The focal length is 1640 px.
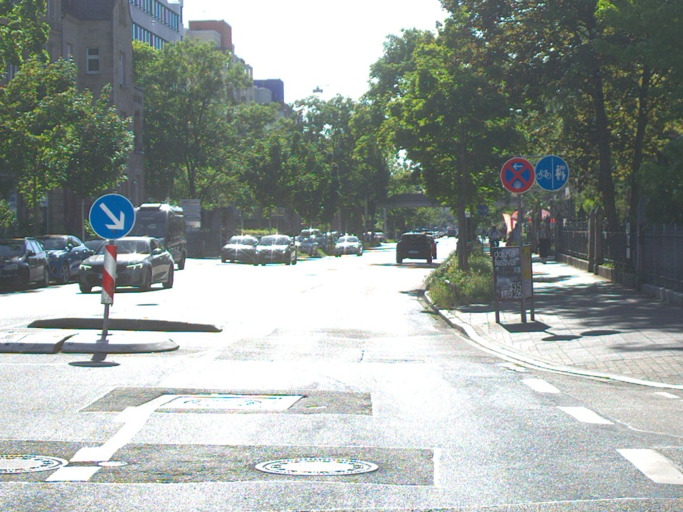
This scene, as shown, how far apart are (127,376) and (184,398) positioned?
2024 mm

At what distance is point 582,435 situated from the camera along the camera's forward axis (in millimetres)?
12196

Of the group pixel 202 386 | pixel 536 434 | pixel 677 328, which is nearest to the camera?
pixel 536 434

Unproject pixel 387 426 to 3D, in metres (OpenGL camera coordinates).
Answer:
(0.36, -1.32, -12.78)

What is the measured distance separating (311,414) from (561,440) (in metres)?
2.60

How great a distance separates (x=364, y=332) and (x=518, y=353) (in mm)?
4362

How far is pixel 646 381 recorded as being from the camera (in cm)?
1689

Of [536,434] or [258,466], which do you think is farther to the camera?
[536,434]

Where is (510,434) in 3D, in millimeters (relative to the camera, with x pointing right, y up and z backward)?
(1248, -1311, -12136)

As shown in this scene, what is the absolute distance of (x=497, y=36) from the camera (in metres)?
44.4

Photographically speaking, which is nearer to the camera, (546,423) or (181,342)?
(546,423)

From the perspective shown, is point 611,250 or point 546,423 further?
point 611,250

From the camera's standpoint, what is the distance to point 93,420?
1291 centimetres

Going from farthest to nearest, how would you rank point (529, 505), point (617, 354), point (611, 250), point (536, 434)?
point (611, 250) > point (617, 354) > point (536, 434) > point (529, 505)

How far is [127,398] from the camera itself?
1485cm

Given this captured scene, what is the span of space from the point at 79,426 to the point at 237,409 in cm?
190

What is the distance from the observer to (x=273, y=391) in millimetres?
15520

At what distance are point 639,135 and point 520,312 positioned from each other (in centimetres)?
1797

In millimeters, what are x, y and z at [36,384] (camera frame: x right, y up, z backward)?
(-2955, -1236, -16031)

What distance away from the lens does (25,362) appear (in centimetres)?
1843

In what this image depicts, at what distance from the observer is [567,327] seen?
82.4 ft

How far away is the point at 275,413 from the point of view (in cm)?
1367

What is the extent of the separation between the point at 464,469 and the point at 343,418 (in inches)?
116
